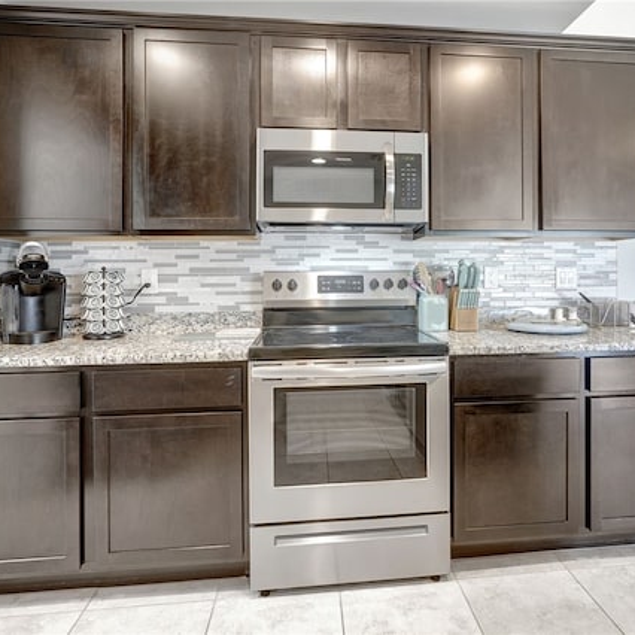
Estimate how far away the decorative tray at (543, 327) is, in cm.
232.6
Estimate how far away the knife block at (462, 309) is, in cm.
241.2
